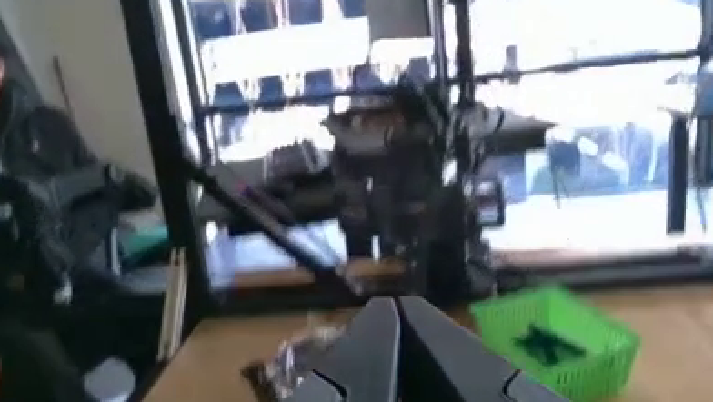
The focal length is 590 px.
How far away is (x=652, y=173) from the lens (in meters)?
3.482

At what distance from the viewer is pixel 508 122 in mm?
1246

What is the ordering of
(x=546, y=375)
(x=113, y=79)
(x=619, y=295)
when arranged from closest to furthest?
(x=546, y=375) → (x=619, y=295) → (x=113, y=79)

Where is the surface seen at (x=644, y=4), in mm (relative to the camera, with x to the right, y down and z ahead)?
(1639, -1116, 3369)

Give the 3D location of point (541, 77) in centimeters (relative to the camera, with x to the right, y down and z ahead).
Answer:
(110.4, -73.8, 354.4)

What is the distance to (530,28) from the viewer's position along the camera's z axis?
11.485 ft

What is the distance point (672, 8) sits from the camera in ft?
10.994

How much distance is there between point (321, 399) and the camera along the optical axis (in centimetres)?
6.5

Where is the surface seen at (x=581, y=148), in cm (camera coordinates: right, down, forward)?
(135.2, -31.6, 356.0)

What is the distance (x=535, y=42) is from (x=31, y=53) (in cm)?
285.9

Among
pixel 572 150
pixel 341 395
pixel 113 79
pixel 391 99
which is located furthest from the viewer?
pixel 572 150

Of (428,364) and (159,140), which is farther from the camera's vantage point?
(159,140)

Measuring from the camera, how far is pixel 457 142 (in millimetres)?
678

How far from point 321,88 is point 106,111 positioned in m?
1.229

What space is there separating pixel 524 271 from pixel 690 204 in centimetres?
225.5

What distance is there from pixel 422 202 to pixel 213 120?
324.9 cm

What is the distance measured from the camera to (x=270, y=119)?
364.0cm

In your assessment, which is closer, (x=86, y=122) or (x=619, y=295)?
(x=619, y=295)

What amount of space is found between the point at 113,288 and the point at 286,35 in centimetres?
284.6

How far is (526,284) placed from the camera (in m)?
0.795

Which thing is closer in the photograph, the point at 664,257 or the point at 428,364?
the point at 428,364

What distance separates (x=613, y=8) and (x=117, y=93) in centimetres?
284.5

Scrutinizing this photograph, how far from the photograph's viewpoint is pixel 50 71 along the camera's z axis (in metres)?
3.204
